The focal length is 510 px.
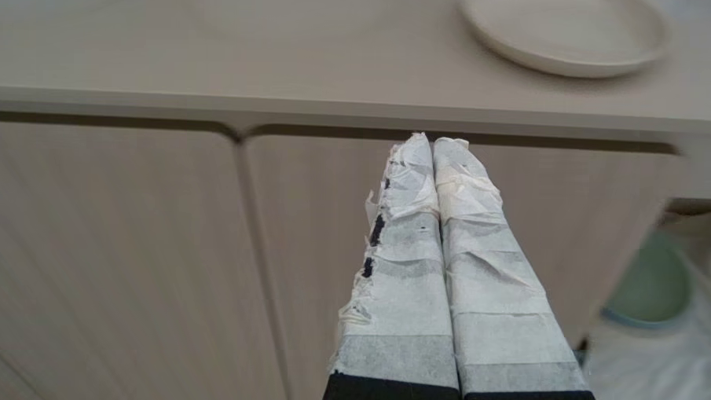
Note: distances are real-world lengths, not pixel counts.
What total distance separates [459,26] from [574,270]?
0.293 meters

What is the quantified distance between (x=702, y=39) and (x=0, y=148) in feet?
2.250

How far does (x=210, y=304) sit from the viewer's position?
644 millimetres

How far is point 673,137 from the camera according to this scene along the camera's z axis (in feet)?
1.409

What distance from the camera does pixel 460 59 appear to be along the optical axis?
0.470m

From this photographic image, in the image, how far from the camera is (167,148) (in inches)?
18.29

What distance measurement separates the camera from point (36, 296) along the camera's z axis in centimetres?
65.4

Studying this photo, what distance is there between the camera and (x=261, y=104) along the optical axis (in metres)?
0.430

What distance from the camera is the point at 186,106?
1.427 feet

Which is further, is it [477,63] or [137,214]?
[137,214]

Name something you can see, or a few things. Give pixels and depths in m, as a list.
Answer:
- cupboard door (336, 211): 0.509 m

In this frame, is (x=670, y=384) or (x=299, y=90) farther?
(x=670, y=384)

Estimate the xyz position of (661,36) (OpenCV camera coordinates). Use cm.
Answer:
(28.7, -15.3, 45.8)

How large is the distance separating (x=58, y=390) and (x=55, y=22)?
61.5 cm

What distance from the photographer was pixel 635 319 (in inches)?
29.42

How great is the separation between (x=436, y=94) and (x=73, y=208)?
14.74 inches

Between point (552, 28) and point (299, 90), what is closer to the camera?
point (299, 90)

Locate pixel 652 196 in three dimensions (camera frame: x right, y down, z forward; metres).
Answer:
(0.283, -0.003, 0.470)
